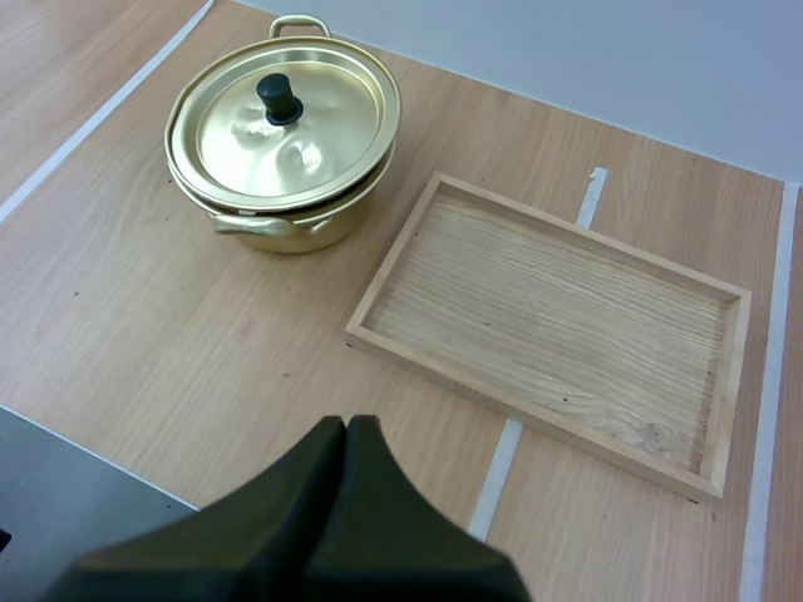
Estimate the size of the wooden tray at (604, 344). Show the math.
Actual span ≈ 25.9 cm
Edge pixels: (391, 247), (735, 402)
Apparent span = √((735 − 391)² + (402 − 247)²) = 377 px
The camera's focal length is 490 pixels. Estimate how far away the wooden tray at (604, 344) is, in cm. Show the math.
Distance from the camera = focal length × actual span / apparent span = 490 × 25.9 / 377 = 33.7 cm
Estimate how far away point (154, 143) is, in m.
0.44
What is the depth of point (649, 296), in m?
0.37
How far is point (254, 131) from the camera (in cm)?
34.5
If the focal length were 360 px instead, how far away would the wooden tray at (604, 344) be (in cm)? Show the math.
Distance from the camera = focal length × actual span / apparent span = 360 × 25.9 / 377 = 24.7 cm
